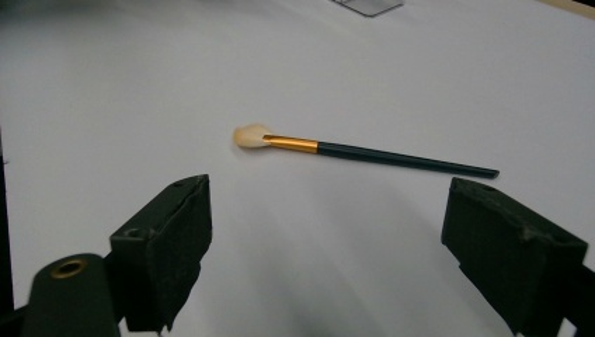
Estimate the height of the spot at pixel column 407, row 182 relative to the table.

0.0 cm

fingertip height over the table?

5.2 cm

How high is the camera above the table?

14.2 cm

